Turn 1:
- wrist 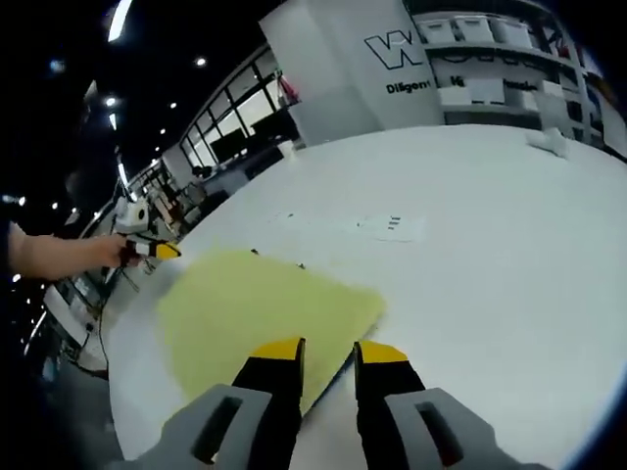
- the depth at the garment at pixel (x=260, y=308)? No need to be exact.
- 220 mm
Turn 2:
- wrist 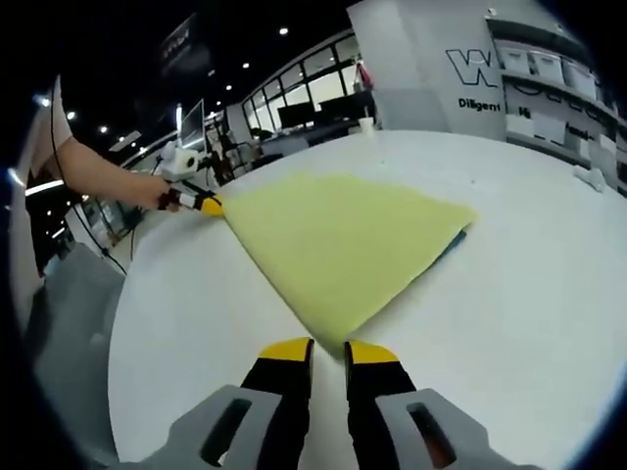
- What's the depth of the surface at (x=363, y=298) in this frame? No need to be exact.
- 140 mm
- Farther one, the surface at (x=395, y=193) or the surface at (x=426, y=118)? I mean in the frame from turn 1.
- the surface at (x=426, y=118)
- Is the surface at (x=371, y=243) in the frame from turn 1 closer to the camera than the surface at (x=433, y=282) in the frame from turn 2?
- no
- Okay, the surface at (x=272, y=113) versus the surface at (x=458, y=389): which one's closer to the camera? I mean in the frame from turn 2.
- the surface at (x=458, y=389)
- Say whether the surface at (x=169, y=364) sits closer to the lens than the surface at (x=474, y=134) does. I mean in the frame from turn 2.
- yes
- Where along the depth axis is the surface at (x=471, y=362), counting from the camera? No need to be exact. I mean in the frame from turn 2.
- 86 mm
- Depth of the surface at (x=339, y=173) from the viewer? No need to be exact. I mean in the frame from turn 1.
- 470 mm
